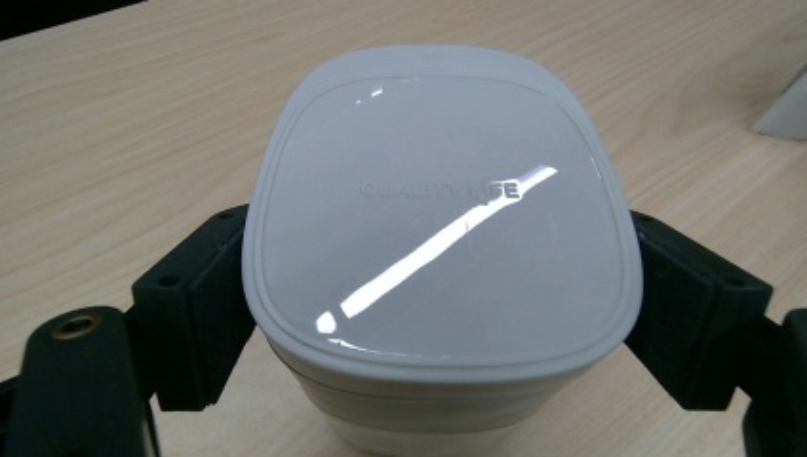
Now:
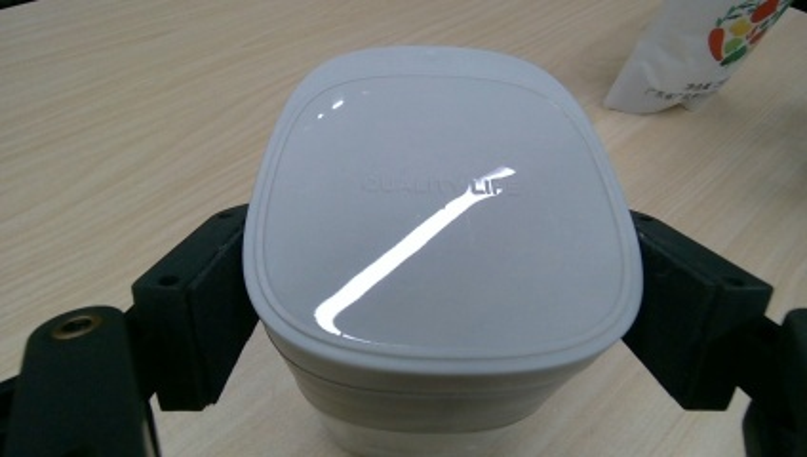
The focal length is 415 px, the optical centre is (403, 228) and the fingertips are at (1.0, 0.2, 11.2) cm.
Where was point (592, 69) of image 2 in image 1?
[732, 87]
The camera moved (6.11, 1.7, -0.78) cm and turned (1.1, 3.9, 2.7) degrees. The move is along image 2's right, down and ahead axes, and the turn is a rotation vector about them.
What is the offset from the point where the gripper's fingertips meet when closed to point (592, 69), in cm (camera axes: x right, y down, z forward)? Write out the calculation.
Match in image 1: (732, 87)
Lens distortion: small
Without the rotation = (732, 87) rotated by (-1.1, -3.9, -2.7) degrees = (680, 89)
Shift in x = 680 - 592 = 88 px
Pixels from centre = 680 - 403 = 277 px
Depth = (focal length × move right - pixels from centre × move ahead) / shift = (415 × 6.11 - 277 × (-0.78)) / 88 = (2535.65 - (-216.06)) / 88 = 2751.71 / 88 = 31.3 cm
Right of the camera ≈ 14.5 cm
Down from the camera ≈ -12.2 cm
Offset = (right, down, depth) - fingertips = (14.5, -12.2, 31.3) - (1.0, 0.2, 11.2) = (13.5, -12.4, 20.1) cm
Between the fingers? no
